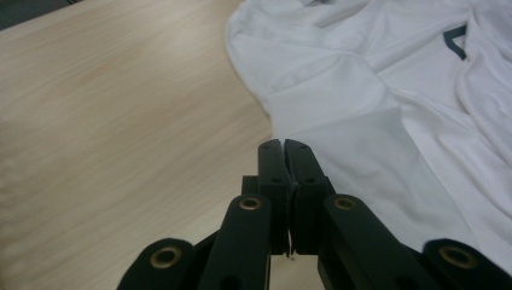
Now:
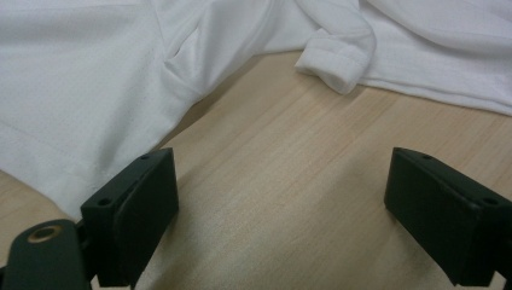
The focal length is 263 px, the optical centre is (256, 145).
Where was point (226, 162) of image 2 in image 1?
out of view
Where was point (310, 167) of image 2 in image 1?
out of view
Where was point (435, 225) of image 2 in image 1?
on the gripper
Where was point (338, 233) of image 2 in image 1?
out of view
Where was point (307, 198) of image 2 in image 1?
out of view
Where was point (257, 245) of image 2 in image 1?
out of view
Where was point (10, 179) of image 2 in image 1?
out of view
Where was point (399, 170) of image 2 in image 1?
on the gripper
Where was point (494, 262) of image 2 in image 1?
on the gripper
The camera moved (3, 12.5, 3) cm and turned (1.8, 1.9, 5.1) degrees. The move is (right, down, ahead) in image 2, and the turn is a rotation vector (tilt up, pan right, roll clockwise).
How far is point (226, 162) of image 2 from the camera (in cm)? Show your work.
Same point in image 1: out of view, so can't triangulate
Depth by eye: about 11.1 cm
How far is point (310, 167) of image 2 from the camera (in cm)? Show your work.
Same point in image 1: out of view, so can't triangulate
Depth by eye: about 11.0 cm
